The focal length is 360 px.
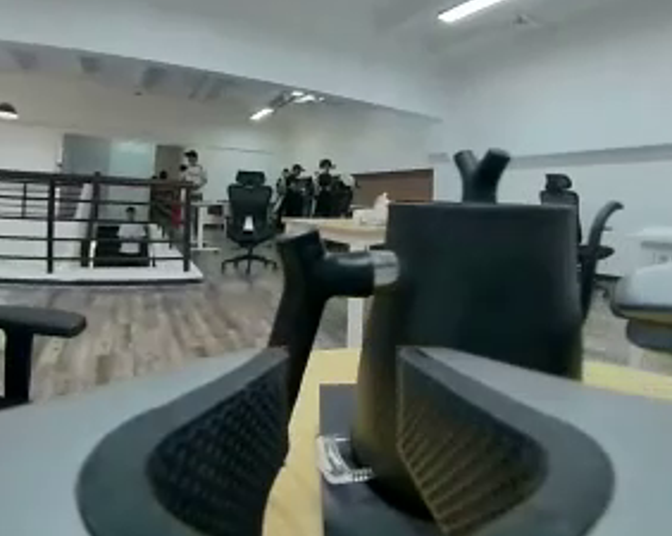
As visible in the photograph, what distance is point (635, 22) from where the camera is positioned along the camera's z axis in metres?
2.630

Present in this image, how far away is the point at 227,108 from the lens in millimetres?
4965

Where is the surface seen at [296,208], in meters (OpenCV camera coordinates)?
(-0.574, -0.849, 5.149)

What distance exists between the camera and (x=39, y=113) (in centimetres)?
411.1

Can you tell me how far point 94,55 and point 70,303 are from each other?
2.387 metres

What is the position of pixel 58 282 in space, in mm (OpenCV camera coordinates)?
(-2525, 264, 2910)

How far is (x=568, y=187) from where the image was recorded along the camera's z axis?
3479 mm

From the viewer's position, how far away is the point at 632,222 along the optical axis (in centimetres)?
332.5

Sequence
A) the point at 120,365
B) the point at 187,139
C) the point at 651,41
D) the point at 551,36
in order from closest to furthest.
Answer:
the point at 120,365, the point at 651,41, the point at 551,36, the point at 187,139

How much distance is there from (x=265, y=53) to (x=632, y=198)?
451.5 cm

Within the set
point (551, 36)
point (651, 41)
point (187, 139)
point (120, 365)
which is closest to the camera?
point (120, 365)

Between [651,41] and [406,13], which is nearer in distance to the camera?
[651,41]

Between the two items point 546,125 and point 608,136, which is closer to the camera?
point 608,136

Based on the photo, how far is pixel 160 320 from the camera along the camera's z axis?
2.502m

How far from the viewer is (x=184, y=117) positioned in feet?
16.275

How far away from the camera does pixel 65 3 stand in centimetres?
235.6

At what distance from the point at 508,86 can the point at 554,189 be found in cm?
176.4

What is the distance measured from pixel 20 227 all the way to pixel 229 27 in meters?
3.209

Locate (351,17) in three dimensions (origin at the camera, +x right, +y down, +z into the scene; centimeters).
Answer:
(20.2, -326.4, 394.0)

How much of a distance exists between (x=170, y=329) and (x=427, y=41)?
498.2cm

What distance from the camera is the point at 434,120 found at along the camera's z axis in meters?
5.187

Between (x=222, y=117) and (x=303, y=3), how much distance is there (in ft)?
7.123
